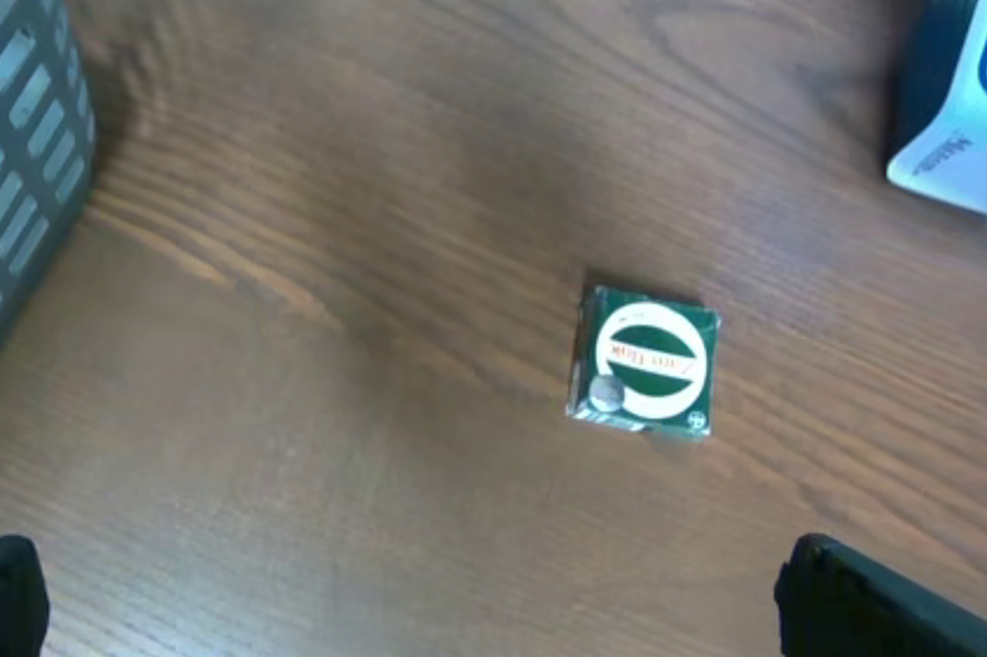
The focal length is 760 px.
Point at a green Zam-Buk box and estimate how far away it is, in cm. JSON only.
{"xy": [646, 337], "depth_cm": 36.6}
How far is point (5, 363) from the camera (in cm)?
35.5
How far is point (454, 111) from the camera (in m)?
0.422
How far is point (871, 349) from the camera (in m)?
0.409
